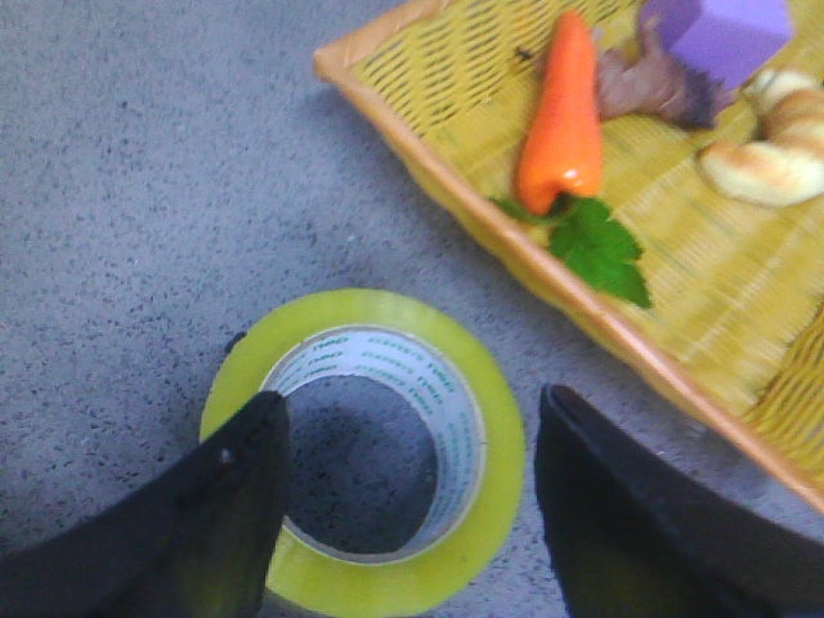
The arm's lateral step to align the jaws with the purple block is one hundred seventy-nine millimetres right.
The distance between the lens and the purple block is three hundred seventy-one millimetres.
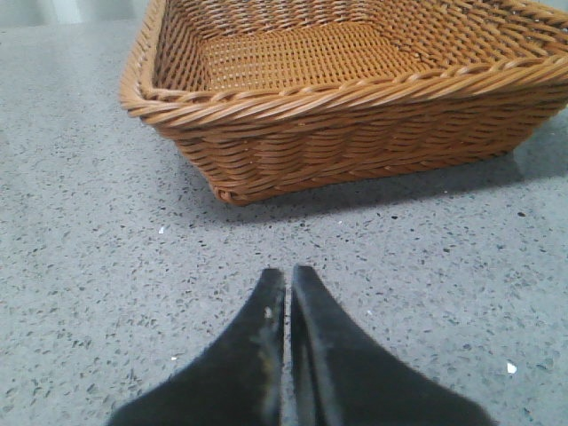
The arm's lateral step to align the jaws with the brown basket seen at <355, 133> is thirty-two millimetres right.
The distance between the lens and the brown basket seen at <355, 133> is one hundred ninety millimetres.
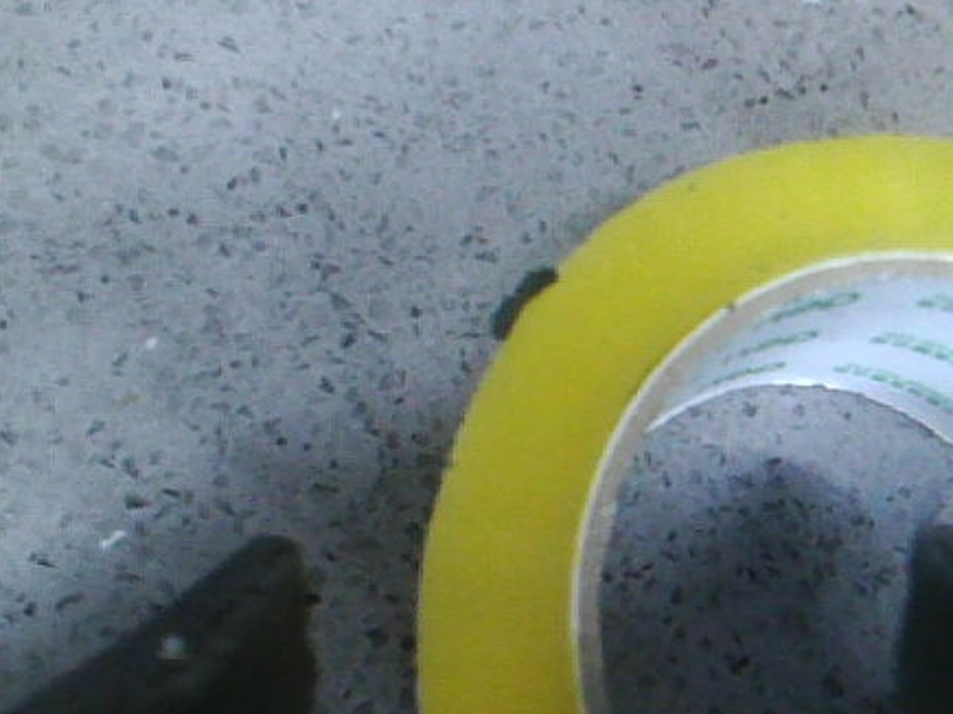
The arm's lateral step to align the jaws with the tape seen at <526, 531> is seven millimetres left.
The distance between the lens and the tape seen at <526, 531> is one hundred six millimetres.
